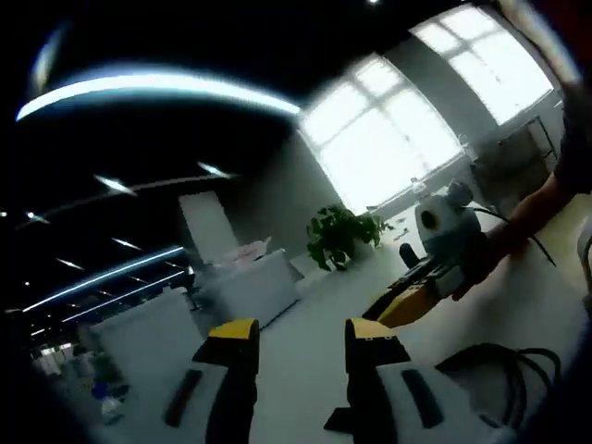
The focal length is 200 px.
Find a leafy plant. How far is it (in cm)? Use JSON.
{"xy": [341, 233], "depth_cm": 93.0}
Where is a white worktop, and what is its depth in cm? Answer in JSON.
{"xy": [305, 351], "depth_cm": 35.3}
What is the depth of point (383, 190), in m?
2.346
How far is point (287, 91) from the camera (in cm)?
228.3
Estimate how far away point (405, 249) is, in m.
0.270
